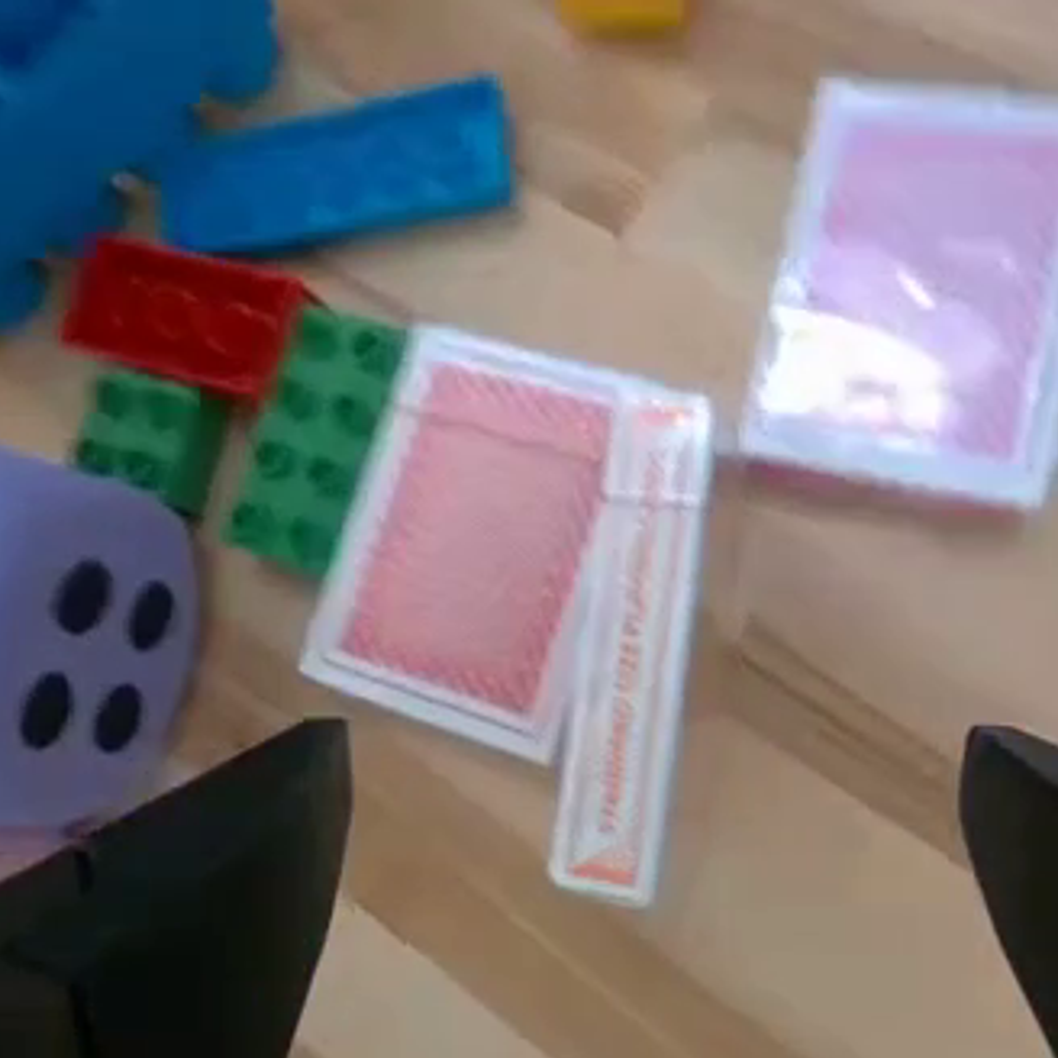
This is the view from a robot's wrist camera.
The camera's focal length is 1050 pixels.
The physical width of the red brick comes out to 0.032 metres.
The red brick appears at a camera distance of 0.272 metres.
